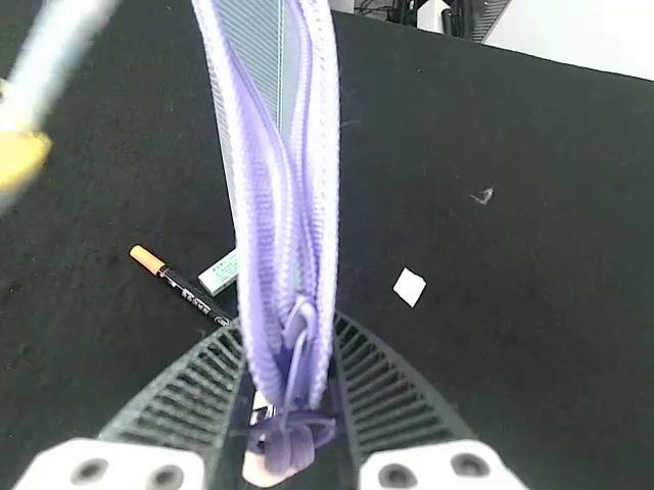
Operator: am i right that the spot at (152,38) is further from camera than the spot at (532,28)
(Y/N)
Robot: N
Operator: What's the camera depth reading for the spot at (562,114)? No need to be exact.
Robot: 43 centimeters.
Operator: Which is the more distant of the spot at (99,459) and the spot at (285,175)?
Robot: The farther one is the spot at (285,175).
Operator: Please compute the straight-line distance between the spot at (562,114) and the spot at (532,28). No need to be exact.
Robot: I get 57 centimeters.
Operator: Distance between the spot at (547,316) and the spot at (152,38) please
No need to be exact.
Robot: About 40 centimeters, straight-line.
